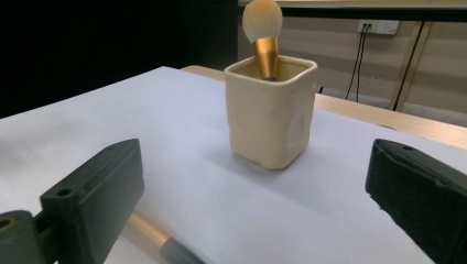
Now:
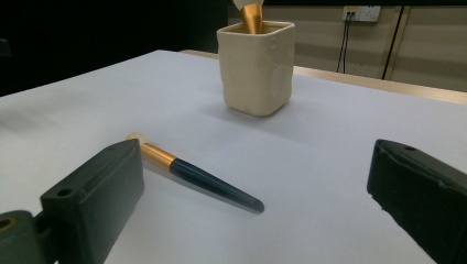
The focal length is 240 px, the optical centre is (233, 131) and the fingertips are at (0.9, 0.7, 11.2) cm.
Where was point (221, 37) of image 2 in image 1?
[230, 80]
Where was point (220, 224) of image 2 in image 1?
out of view
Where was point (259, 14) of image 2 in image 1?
[274, 49]
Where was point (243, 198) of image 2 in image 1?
out of view
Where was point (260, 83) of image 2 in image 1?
[274, 136]
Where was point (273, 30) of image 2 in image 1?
[292, 72]
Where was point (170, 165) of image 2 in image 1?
[162, 248]
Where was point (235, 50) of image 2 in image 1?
[245, 95]
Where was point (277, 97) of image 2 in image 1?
[292, 148]
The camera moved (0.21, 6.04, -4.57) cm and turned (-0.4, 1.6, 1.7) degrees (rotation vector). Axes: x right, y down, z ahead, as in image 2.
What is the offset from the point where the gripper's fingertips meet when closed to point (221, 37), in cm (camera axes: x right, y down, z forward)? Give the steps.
Match in image 1: (230, 80)
Lens distortion: small
Corrected for the turn = (230, 80) rotated by (0.4, -1.6, -1.7) degrees = (222, 78)
Parallax in y = 78 - 37 = 41 px
Pixels from centre = 78 - 131 = -53 px
Depth = (focal length * move down - pixels from centre * move ahead) / parallax = (240 * 6.04 - (-53) * (-4.57)) / 41 = (1449.6 - 242.21) / 41 = 1207.39 / 41 = 29.4 cm
Right of the camera = (x - centre x) * depth / focal length = (221 - 233) * 29.4 / 240 = -1.5 cm
Down from the camera = (y - centre y) * depth / focal length = (37 - 131) * 29.4 / 240 = -11.5 cm
From the fingertips = (right, down, depth) - fingertips = (-1.5, -11.5, 29.4) - (0.9, 0.7, 11.2) = (-2.4, -12.2, 18.2) cm
Would closing now pinch that exact spot? no
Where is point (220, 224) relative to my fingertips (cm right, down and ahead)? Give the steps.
Match in image 1: out of view, so can't triangulate
Depth ≈ 19.0 cm
Right of the camera = (x - centre x) * depth / focal length = (220 - 233) * 19.0 / 240 = -1.0 cm
Down from the camera = (y - centre y) * depth / focal length = (224 - 131) * 19.0 / 240 = 7.4 cm
From the fingertips = (right, down, depth) - fingertips = (-1.0, 7.4, 19.0) - (0.9, 0.7, 11.2) = (-1.9, 6.7, 7.8) cm
Would closing now pinch that exact spot? no
